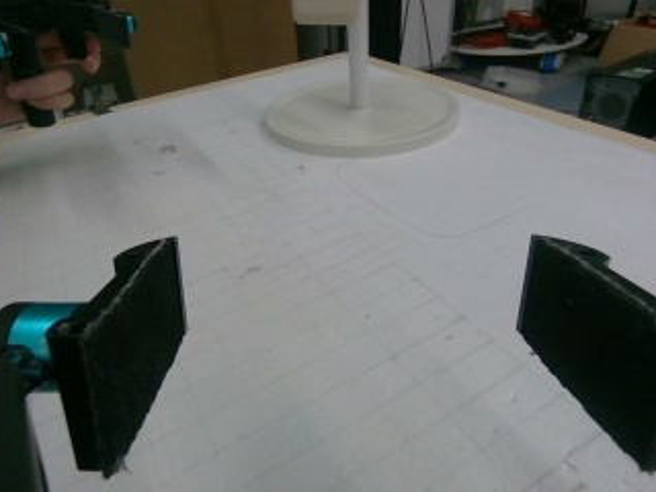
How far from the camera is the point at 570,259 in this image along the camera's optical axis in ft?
0.282

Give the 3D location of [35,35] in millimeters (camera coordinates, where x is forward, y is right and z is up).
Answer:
(348, -238, 171)

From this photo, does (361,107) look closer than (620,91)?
Yes

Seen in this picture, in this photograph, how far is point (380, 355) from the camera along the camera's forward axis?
0.743 ft

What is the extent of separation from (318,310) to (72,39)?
309mm

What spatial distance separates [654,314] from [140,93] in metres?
1.986

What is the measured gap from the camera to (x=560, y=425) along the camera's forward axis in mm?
192

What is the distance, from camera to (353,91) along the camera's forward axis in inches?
18.65

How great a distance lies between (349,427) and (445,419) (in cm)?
4.2

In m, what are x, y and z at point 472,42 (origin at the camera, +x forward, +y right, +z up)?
(2.809, 0.897, 1.272)

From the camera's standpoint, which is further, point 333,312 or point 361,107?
point 361,107

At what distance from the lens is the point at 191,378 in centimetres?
22.1

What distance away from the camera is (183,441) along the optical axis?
193 millimetres

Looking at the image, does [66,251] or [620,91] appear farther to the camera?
[620,91]

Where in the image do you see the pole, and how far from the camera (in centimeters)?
[359,62], 45.4 centimeters

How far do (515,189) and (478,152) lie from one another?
7.0 cm

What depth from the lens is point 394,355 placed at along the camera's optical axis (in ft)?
0.742

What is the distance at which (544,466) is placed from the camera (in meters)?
0.178
